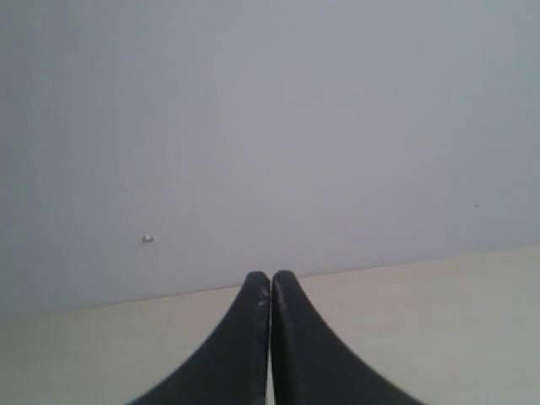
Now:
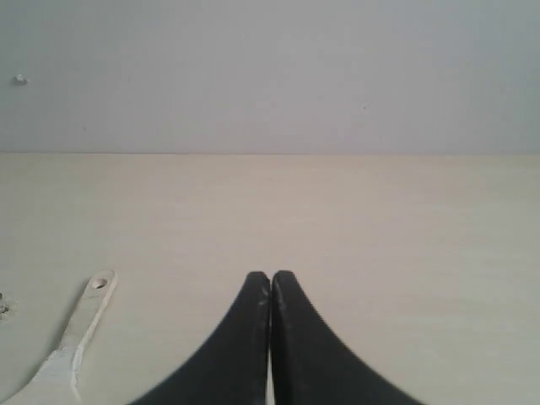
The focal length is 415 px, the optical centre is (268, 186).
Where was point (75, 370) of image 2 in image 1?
out of view
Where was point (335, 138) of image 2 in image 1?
[454, 241]
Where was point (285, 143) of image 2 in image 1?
[400, 252]
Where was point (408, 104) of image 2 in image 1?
[531, 195]
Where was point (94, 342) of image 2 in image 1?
out of view
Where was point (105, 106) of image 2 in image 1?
[224, 248]
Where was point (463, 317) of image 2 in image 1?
out of view
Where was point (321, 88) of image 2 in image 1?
[427, 196]
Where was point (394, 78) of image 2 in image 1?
[507, 174]
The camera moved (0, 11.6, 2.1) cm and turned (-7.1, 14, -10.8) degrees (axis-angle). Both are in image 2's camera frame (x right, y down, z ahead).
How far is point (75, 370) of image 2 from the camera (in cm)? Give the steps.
Same point in image 1: out of view, so can't triangulate
Depth ≈ 32.9 cm
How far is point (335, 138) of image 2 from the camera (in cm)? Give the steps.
Same point in image 1: (454, 241)
Lens distortion: small
Without the rotation = (454, 241) rotated by (7.1, -14, 10.8) degrees = (334, 209)
Parallax in y = 209 − 138 = 71 px
Pixels from centre = 209 − 186 = 23 px
Depth = (focal length × move down − pixels from centre × move ahead) / parallax = (415 × 11.6 − 23 × 2.1) / 71 = (4814 − 48.3) / 71 = 4765.7 / 71 = 67.1 cm
